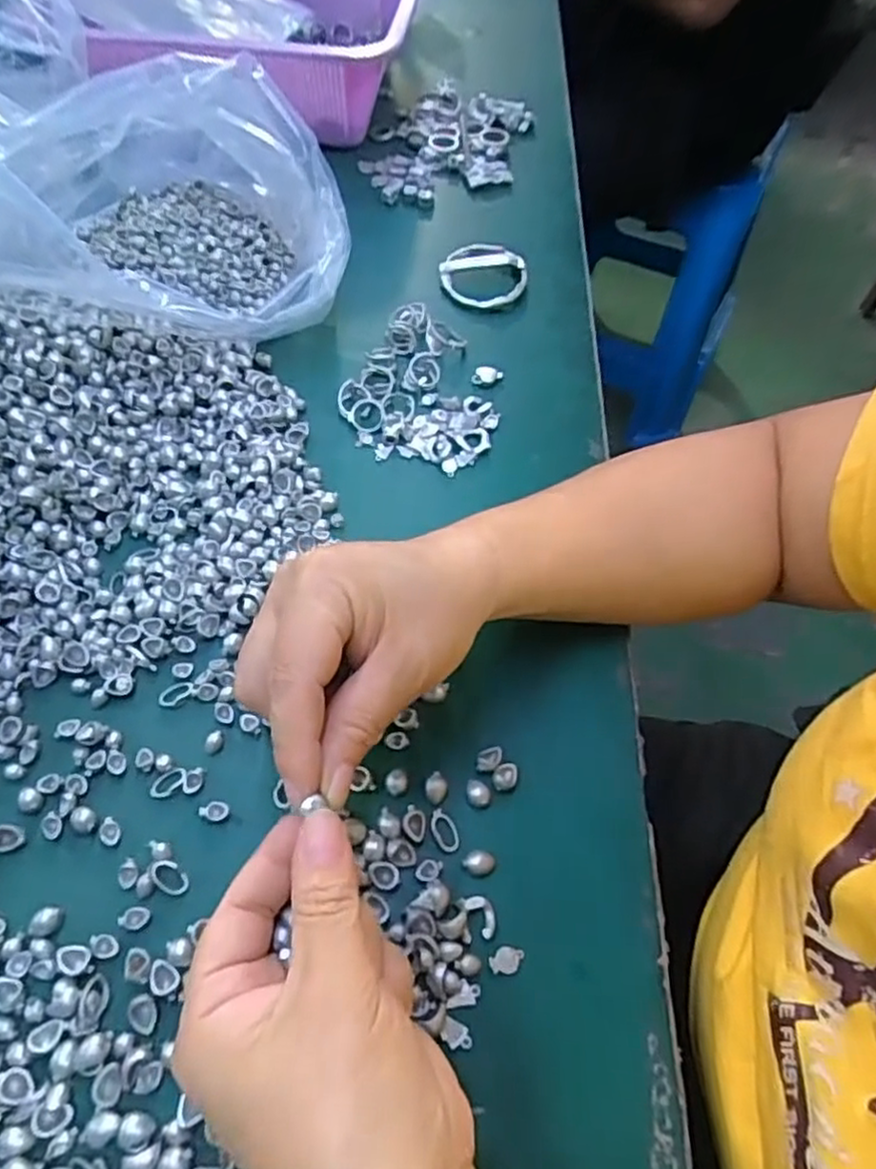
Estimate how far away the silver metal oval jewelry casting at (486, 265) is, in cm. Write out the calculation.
Edges: (438, 278), (528, 278)
Real span ≈ 6.2 cm
Span in pixels = 528 − 438 = 90 px
Focal length ≈ 700 px
Depth = focal length × real span / span in pixels = 700 × 6.2 / 90 = 48.2 cm
